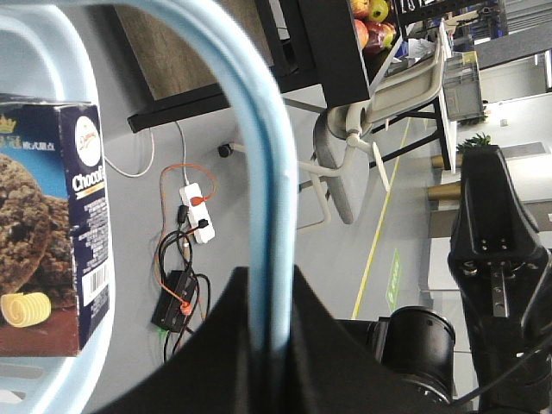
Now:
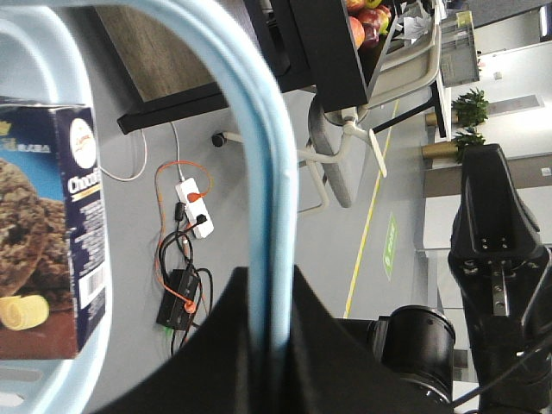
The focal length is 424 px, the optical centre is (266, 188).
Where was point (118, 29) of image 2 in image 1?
[135, 29]
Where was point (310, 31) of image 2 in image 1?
[315, 27]
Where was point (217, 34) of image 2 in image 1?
moved
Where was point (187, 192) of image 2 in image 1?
[191, 196]
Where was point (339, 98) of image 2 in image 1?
[342, 93]
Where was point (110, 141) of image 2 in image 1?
[119, 138]
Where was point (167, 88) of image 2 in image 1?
[178, 86]
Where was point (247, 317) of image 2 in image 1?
on the gripper
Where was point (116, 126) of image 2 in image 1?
[125, 124]
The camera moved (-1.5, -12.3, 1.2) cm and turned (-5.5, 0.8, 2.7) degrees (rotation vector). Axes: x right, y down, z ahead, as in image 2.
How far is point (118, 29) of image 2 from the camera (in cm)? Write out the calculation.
Match in image 1: (135, 29)
Lens distortion: small
Corrected for the turn = (135, 29) rotated by (5.5, -0.8, -2.7) degrees = (114, -13)
Shift in y = -13 − 29 = -42 px
Pixels from centre = -13 − 188 = -201 px
Depth = (focal length × move down − pixels from centre × move ahead) ÷ shift = (424 × (-12.3) − (-201) × 1.2) ÷ (-42) = (-5215.2 − (-241.2)) ÷ (-42) = -4974 ÷ (-42) = 118.4 cm
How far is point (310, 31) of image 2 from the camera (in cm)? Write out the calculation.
Match in image 1: (315, 27)
Lens distortion: small
Corrected for the turn = (315, 27) rotated by (5.5, -0.8, -2.7) degrees = (302, -23)
Shift in y = -23 − 31 = -54 px
Pixels from centre = -23 − 188 = -211 px
Depth = (focal length × move down − pixels from centre × move ahead) ÷ shift = (424 × (-12.3) − (-211) × 1.2) ÷ (-54) = (-5215.2 − (-253.2)) ÷ (-54) = -4962 ÷ (-54) = 91.9 cm
